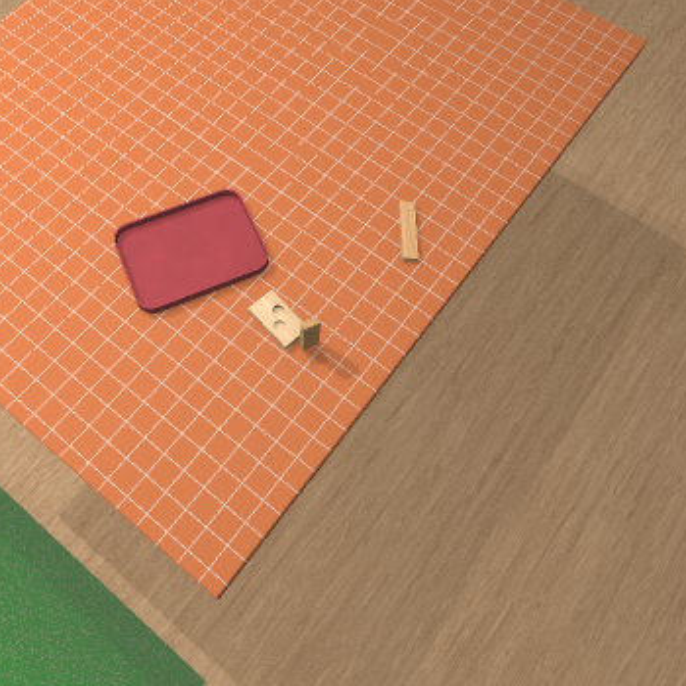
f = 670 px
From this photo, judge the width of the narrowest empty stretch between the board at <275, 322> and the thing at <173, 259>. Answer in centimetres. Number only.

3.6

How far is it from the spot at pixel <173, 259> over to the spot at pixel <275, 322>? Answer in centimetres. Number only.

18.4

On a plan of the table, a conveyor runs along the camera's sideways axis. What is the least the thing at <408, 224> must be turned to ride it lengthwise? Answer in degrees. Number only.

89

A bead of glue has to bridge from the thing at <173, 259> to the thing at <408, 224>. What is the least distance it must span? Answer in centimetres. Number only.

19.7

